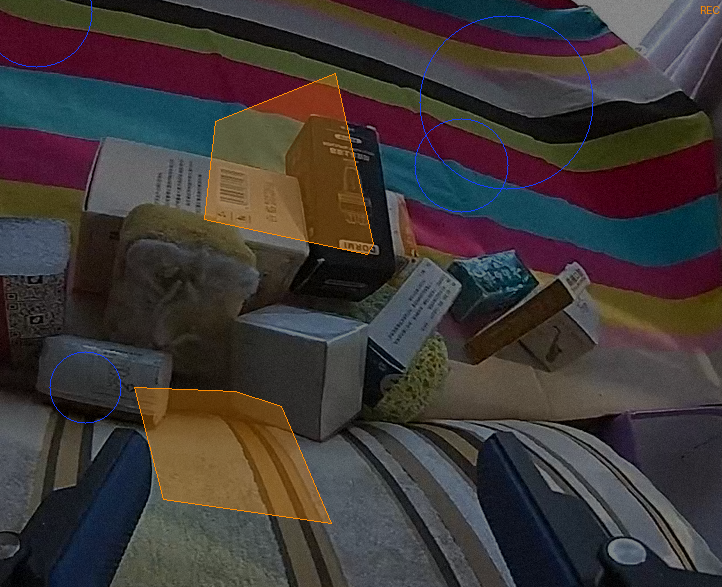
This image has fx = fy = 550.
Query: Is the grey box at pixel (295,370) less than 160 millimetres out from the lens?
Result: nope
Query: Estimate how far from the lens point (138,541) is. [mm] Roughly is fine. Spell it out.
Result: one hundred twenty-three millimetres
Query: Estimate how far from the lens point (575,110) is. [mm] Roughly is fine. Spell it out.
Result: six hundred twenty-five millimetres
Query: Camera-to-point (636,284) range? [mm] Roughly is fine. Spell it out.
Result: five hundred eleven millimetres
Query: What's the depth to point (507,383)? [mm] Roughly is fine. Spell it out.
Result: three hundred twenty-four millimetres
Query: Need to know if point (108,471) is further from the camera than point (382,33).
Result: nope
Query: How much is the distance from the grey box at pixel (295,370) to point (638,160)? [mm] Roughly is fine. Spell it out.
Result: five hundred sixty-six millimetres
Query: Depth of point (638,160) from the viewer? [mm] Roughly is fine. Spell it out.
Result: five hundred ninety-two millimetres
